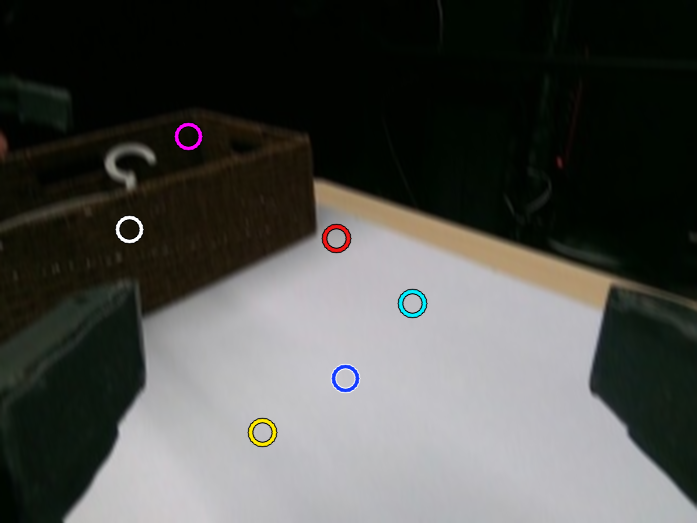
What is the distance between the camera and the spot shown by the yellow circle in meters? 0.333 meters
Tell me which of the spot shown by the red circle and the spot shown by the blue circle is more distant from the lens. the spot shown by the red circle
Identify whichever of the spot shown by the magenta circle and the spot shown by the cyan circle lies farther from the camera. the spot shown by the magenta circle
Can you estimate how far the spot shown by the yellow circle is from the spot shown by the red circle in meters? 0.292 meters
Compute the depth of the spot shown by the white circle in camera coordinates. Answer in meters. 0.415 meters
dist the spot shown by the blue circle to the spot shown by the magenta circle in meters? 0.490 meters
